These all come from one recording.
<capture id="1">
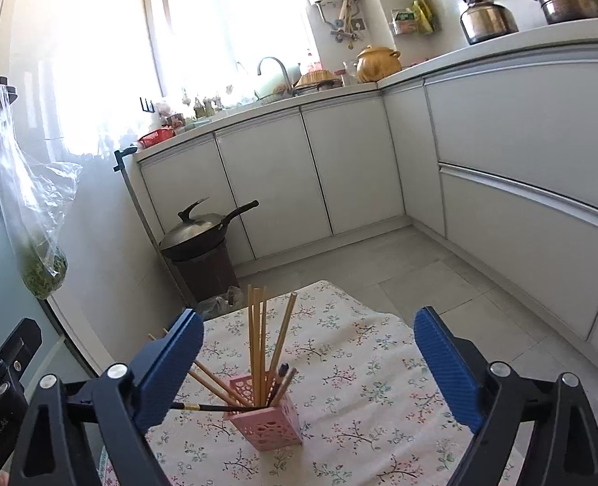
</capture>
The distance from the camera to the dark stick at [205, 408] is twenty-seven centimetres.
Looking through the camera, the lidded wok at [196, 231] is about one hundred one centimetres away.
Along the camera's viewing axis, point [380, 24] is one hundred twenty-eight centimetres out.
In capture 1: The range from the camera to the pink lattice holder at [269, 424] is thirty centimetres.
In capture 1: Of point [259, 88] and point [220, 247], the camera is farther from point [259, 88].
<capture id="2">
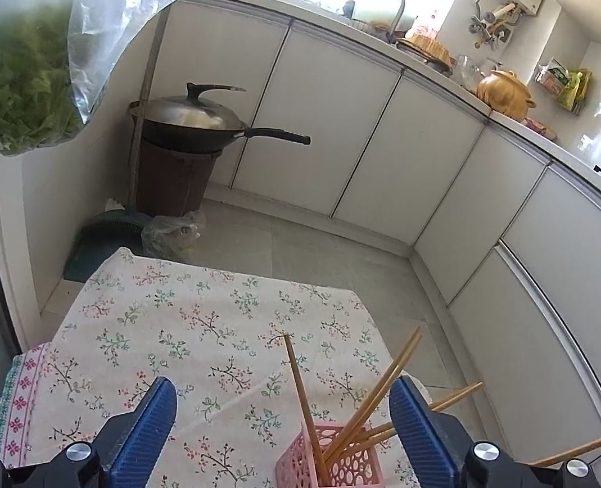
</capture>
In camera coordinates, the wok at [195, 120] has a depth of eighty-two centimetres.
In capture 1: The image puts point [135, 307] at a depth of eighty-seven centimetres.
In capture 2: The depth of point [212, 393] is thirty-eight centimetres.
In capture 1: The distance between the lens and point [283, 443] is thirty-two centimetres.
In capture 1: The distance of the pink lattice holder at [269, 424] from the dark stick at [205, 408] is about nine centimetres.
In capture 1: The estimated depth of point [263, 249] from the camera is one hundred thirty-nine centimetres.
